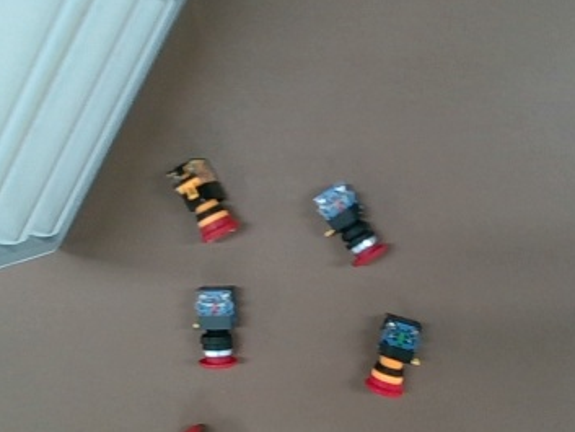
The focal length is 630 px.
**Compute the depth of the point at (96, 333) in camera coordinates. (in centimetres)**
64.2 cm

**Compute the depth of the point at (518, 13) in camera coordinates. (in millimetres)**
590 mm

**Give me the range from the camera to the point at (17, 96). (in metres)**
0.417 m

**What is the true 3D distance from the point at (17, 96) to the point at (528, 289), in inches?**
18.8 in

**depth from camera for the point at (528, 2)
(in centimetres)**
58.8 cm

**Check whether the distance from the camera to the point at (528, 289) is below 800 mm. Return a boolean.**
true

